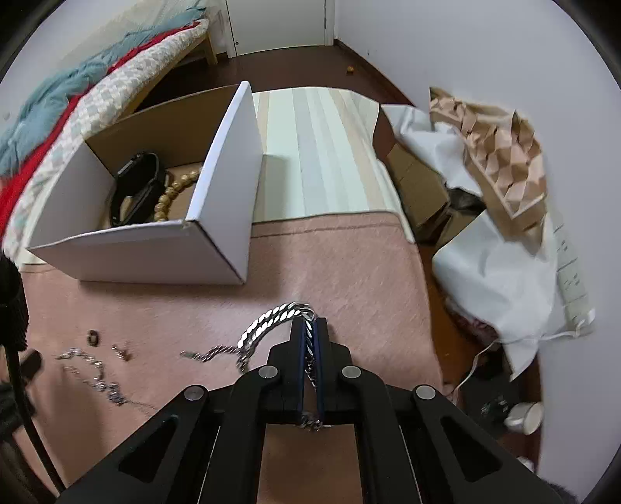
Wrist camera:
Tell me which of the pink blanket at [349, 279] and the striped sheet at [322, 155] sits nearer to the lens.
the pink blanket
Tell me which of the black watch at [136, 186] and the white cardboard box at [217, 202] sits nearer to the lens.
the white cardboard box
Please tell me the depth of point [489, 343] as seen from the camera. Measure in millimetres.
419 millimetres
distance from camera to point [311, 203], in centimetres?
16.4 centimetres
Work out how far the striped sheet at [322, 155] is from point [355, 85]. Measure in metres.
1.295 metres
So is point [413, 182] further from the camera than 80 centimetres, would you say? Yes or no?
no
